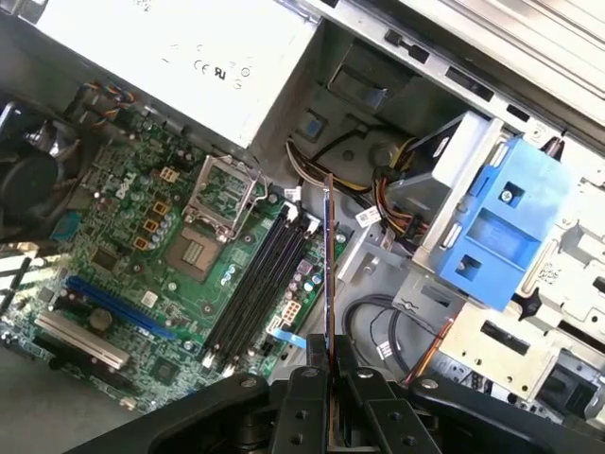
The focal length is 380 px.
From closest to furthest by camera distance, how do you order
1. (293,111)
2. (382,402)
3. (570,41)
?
(382,402) → (570,41) → (293,111)

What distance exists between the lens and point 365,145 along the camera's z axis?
351 millimetres

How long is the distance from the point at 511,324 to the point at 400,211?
146 mm

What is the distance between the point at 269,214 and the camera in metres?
0.343

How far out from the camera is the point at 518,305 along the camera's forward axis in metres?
0.203

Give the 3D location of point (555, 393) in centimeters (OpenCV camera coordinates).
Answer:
(15.5, 10.0, 22.7)

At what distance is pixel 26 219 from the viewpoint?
0.260 m

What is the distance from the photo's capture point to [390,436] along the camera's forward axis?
80mm

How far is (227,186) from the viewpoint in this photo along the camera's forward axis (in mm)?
341

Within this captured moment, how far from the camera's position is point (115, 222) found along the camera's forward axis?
342 millimetres

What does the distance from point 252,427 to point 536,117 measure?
0.646ft

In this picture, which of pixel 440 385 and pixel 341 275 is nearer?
pixel 440 385

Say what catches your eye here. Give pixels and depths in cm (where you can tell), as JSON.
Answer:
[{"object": "blue caddy", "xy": [492, 227], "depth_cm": 19.7}, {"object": "ram", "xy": [329, 274]}]

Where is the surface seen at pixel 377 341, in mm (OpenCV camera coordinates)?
(72, 107, 359)

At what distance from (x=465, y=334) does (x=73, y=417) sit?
0.319m

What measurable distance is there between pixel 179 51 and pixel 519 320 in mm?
233

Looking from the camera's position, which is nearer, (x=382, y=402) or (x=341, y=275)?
(x=382, y=402)

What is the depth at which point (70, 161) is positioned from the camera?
269mm
